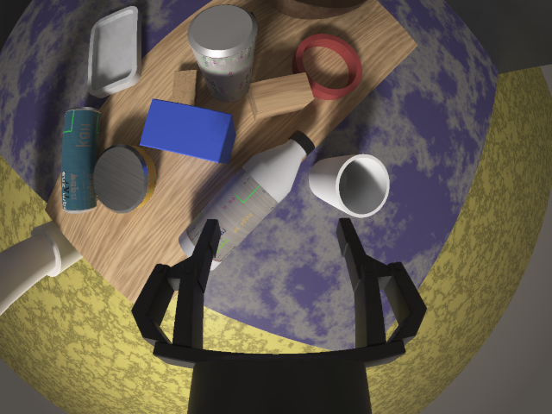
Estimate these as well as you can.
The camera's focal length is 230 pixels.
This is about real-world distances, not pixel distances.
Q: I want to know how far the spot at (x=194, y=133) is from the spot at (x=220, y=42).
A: 7 centimetres
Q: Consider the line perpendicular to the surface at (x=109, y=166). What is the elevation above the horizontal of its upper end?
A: 90°
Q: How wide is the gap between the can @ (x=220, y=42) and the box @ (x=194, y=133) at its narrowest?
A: 4 centimetres
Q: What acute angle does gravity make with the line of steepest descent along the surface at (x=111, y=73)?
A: 90°
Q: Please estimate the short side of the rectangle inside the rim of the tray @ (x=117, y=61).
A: 7 centimetres
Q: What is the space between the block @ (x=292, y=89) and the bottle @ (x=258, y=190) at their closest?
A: 3 centimetres
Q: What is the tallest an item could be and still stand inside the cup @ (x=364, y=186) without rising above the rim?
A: 9 centimetres
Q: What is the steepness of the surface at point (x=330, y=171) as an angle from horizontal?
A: 89°
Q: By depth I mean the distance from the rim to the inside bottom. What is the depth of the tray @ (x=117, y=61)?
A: 1 centimetre
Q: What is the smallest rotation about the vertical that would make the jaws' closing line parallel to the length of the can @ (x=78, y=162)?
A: 84°
